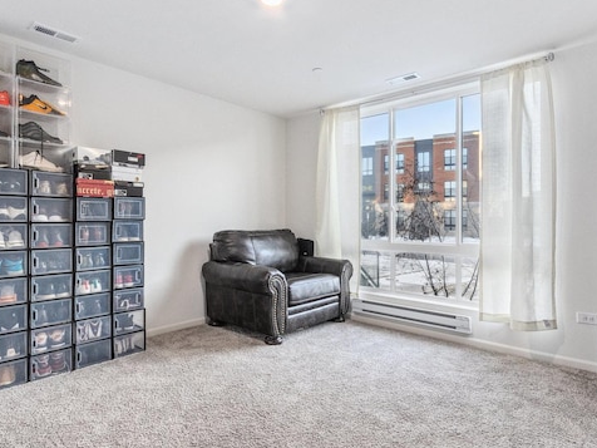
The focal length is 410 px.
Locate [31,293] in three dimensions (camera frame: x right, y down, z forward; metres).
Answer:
(-1.83, 0.47, 2.82)

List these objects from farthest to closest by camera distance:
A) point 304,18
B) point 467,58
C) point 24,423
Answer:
point 467,58, point 304,18, point 24,423

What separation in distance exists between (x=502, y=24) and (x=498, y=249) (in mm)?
1720

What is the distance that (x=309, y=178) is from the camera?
5.08 metres

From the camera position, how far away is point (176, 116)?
13.5ft

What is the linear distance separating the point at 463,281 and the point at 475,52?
2.02 meters

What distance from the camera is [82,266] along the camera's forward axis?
3094mm

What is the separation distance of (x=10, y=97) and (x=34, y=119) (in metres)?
0.24

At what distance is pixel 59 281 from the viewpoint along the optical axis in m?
2.98

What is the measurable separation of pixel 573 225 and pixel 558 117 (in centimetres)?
84

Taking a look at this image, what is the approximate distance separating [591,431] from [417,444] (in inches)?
38.3

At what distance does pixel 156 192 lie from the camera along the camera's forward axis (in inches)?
155

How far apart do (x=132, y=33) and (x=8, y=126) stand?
1126 mm

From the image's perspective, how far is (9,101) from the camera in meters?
2.90

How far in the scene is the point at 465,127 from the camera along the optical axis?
12.9ft

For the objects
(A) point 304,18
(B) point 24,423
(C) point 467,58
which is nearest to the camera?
(B) point 24,423

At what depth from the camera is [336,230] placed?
15.5ft

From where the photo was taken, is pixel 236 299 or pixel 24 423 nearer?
pixel 24 423

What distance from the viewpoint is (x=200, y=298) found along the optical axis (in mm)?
4361

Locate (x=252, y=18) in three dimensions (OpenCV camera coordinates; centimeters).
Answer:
(-30, -135, 270)

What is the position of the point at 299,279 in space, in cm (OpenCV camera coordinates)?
(0, 53, 399)

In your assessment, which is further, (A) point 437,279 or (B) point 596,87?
(A) point 437,279

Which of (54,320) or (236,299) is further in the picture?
(236,299)
